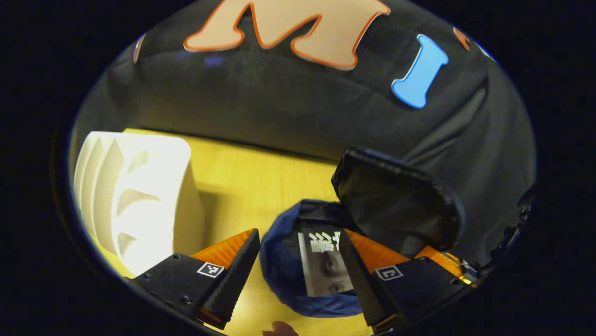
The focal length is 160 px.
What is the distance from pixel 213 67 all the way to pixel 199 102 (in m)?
0.113

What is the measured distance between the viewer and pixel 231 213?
0.339 metres

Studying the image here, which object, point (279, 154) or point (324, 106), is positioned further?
point (279, 154)

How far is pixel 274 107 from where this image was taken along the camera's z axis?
350mm

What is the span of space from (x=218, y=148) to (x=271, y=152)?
7.17 inches

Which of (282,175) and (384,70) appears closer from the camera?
(384,70)

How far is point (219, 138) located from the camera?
432 millimetres

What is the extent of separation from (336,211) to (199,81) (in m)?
0.488

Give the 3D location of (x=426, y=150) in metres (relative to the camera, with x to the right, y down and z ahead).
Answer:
(0.540, -0.086, 0.498)

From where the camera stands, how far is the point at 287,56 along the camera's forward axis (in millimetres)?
238

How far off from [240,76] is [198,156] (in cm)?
29.4

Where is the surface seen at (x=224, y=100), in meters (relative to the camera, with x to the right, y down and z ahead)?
(-0.177, -0.184, 0.317)

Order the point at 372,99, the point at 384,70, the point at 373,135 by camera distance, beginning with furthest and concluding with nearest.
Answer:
the point at 373,135, the point at 372,99, the point at 384,70

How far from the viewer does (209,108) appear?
0.329 meters

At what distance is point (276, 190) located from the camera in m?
0.439

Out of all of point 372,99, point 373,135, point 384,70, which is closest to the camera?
point 384,70

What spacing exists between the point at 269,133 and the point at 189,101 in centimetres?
25.1

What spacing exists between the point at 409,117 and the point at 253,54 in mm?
465

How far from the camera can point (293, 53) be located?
23.2cm

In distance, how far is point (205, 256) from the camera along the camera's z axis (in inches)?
3.03

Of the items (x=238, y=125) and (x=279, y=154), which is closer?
(x=238, y=125)

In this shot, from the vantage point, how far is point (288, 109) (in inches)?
14.07

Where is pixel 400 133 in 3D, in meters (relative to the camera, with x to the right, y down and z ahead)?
(0.338, -0.132, 0.430)
